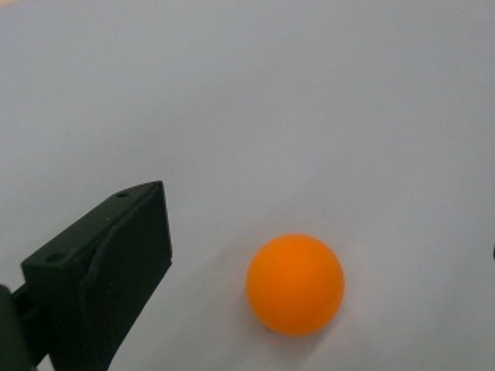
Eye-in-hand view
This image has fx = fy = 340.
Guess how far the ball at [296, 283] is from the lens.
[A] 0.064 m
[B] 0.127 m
[B]
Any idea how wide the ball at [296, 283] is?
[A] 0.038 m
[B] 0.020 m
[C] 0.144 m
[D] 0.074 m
[A]
